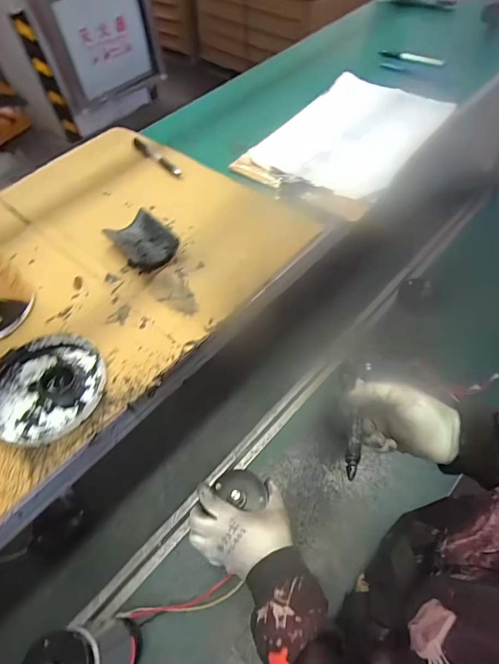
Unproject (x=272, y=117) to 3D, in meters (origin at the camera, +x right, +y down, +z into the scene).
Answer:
(0.052, -0.487, 0.869)

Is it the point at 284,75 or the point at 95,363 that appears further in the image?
the point at 284,75

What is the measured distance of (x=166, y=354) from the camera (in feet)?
1.349

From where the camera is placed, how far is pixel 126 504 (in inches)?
28.38

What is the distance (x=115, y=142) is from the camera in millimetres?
685

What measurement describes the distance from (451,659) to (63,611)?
62.5 cm

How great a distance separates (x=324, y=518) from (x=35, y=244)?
25.35 inches

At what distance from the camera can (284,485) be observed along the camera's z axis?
71.4 cm

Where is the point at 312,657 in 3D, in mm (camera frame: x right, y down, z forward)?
(59, 310, 364)

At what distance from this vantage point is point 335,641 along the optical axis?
0.398 m

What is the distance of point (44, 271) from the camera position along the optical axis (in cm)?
50.6

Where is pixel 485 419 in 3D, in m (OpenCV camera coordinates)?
(0.230, 0.085, 0.374)

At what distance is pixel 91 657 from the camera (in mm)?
450

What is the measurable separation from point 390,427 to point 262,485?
197 millimetres

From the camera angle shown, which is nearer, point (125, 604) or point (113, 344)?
point (113, 344)

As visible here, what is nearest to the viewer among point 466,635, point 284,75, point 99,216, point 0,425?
point 466,635

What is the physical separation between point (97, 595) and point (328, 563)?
38.8 centimetres

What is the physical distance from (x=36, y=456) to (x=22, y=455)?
1.4 centimetres

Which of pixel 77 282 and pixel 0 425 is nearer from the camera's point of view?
pixel 0 425

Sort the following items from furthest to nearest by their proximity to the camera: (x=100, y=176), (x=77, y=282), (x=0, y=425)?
1. (x=100, y=176)
2. (x=77, y=282)
3. (x=0, y=425)

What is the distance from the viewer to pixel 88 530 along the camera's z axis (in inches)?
26.58

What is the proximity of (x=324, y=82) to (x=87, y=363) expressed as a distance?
2.487 ft

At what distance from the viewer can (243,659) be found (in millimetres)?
573
